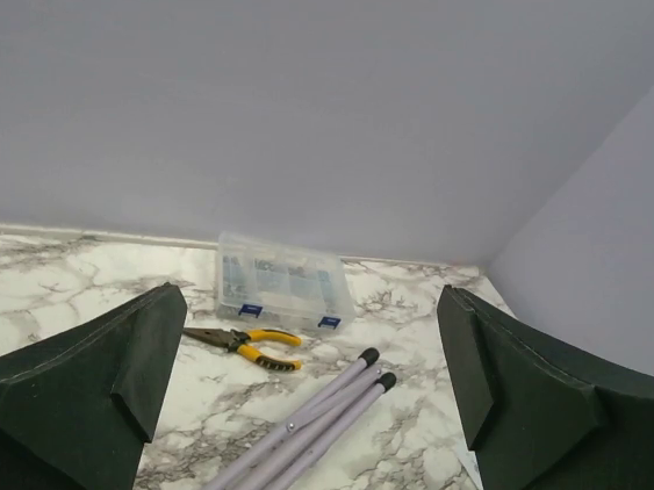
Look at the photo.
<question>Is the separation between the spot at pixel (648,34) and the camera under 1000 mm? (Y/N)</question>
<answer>Y.</answer>
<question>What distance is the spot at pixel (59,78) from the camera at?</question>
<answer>Around 481 mm.</answer>
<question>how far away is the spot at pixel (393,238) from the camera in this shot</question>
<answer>Around 869 mm.</answer>
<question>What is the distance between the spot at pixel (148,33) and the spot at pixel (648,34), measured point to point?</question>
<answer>Around 747 mm.</answer>
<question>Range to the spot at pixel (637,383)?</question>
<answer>Around 70 mm.</answer>
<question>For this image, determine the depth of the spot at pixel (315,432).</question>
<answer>Around 480 mm.</answer>
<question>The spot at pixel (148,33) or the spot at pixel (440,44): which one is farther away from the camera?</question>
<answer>The spot at pixel (440,44).</answer>
